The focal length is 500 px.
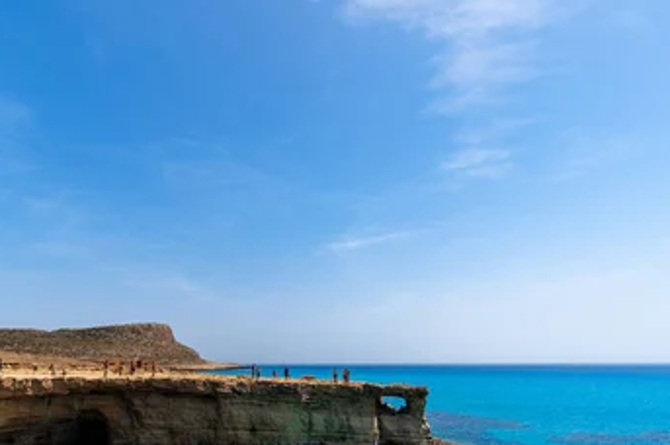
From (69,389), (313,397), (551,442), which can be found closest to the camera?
(69,389)

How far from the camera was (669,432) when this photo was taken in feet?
170

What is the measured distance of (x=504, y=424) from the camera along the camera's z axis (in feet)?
179

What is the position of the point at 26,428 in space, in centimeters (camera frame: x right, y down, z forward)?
(-1808, 1221, 2671)

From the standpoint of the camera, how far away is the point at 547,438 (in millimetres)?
46237

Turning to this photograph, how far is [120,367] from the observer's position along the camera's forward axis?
106 feet

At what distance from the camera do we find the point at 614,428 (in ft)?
178

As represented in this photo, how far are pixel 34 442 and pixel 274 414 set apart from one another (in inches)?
577

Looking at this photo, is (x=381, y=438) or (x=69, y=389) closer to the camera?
(x=69, y=389)

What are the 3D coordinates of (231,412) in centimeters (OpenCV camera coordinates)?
(-682, 1260, 3093)

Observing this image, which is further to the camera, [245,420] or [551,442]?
[551,442]

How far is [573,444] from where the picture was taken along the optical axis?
4362 cm

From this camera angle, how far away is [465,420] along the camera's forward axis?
2249 inches

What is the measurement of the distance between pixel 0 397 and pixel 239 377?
548 inches

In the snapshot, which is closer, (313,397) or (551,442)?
(313,397)

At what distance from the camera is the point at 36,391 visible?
81.6ft

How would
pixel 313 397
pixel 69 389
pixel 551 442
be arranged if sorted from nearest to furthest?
1. pixel 69 389
2. pixel 313 397
3. pixel 551 442

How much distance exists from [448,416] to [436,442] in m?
28.2

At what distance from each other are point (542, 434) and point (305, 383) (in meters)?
28.7

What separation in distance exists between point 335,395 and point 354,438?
3182mm

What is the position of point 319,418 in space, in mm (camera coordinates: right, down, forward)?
(-1176, 13494, 32575)

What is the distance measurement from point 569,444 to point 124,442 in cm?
3675

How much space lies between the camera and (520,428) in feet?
170
